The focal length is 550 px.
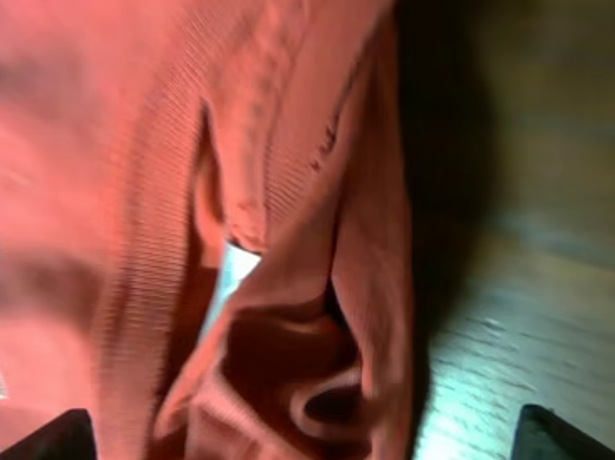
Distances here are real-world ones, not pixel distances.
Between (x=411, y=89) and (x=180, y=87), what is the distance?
0.064 meters

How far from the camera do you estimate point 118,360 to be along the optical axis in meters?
0.140

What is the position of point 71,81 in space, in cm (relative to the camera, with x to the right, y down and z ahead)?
(-6.0, -3.7, 13.7)

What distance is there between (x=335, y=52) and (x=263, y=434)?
0.090 m

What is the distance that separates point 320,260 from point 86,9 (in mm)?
84

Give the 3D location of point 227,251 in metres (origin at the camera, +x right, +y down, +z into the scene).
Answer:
(-0.020, 0.006, 0.135)

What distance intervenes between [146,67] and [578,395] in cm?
13.8

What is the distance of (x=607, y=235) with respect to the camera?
135 mm

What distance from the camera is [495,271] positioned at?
0.149m

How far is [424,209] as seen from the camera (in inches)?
6.08

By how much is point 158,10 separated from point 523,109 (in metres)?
0.091

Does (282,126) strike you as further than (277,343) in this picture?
No

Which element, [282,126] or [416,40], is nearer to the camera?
[282,126]

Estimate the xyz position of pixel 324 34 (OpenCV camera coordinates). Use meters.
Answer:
(0.003, -0.038, 0.107)

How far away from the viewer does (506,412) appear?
6.06 inches

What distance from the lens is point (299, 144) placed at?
11.4cm

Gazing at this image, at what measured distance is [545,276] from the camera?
5.63 inches

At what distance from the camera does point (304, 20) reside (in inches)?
4.20

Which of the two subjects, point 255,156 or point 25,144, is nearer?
point 255,156

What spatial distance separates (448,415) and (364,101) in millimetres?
100

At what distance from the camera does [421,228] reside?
0.156 meters
